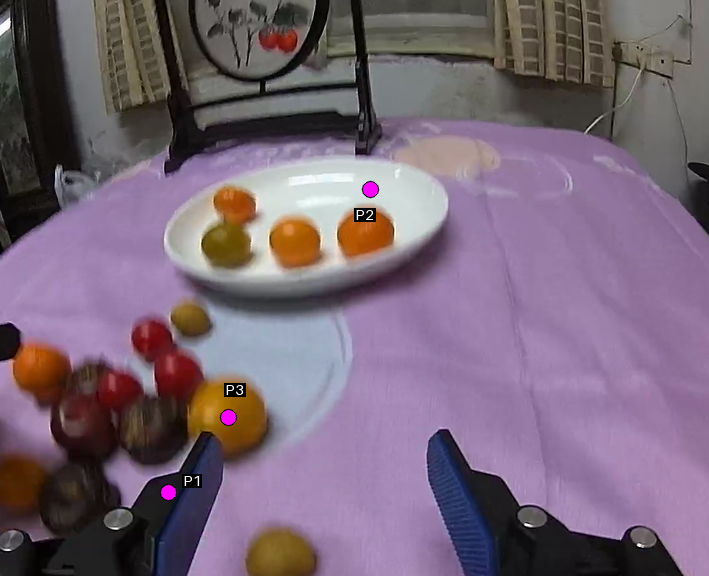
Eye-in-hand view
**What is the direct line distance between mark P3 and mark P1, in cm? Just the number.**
9.5

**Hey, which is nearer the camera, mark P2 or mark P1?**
mark P1

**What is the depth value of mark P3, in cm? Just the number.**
17.0

